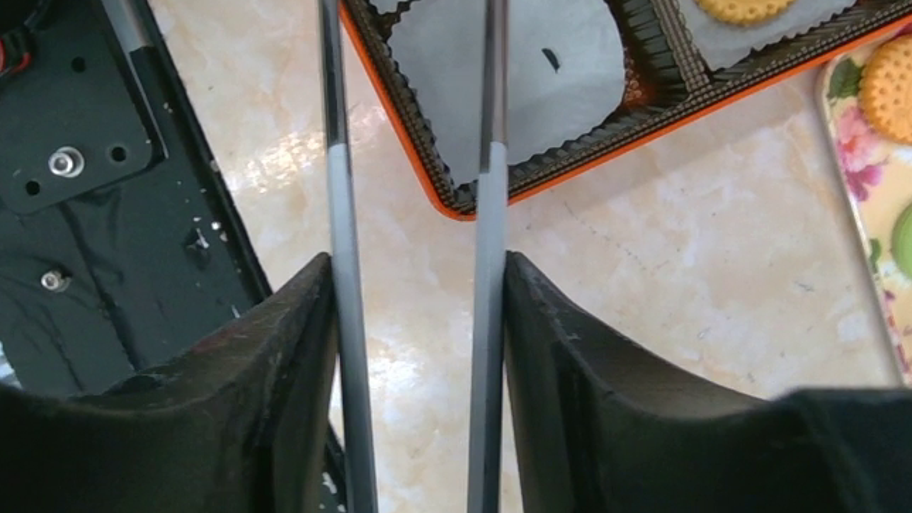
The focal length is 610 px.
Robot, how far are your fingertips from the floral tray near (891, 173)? roughly 24.2 centimetres
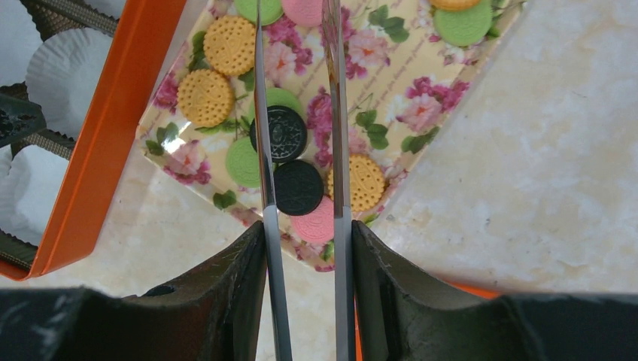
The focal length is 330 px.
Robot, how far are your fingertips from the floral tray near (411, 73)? roughly 18.4 centimetres
